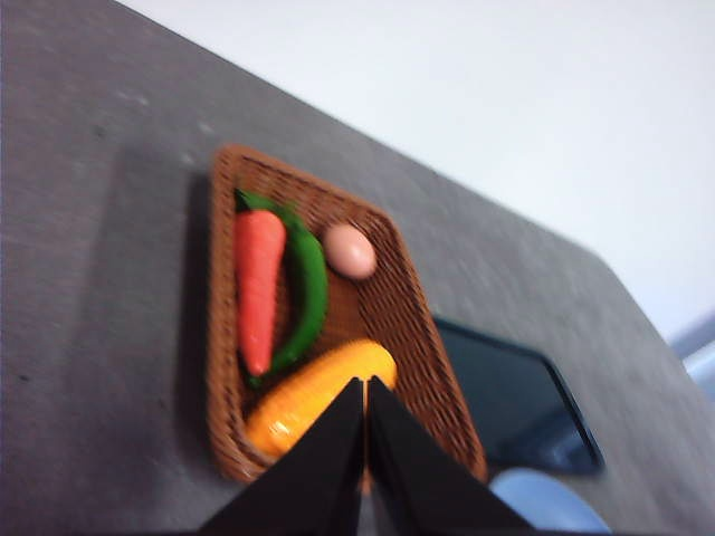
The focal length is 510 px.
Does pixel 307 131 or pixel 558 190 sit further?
pixel 558 190

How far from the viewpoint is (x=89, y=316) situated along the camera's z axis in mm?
321

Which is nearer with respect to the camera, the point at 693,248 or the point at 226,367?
the point at 226,367

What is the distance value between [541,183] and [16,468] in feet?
3.13

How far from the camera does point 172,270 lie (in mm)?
387

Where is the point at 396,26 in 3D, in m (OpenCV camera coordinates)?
(0.043, -0.346, 0.726)

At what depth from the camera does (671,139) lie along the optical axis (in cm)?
98.0

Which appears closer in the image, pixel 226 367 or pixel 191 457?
pixel 226 367

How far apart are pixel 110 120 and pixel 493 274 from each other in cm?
53.2

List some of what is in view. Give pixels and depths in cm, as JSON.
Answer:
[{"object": "corn", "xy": [314, 393], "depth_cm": 31.2}, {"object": "green pepper", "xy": [307, 295], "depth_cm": 39.7}, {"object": "pale pinkish egg", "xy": [350, 252], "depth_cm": 47.1}]

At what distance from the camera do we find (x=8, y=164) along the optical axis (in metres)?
0.36

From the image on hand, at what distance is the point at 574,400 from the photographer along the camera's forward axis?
63.4cm

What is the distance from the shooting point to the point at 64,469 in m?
0.26

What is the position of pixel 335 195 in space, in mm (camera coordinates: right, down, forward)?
(-29, -71, 491)

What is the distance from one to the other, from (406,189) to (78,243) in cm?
51.2

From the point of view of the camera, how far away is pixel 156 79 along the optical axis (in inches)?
22.10

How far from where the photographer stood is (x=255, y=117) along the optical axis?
64.1 centimetres

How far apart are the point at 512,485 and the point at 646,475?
0.950 ft
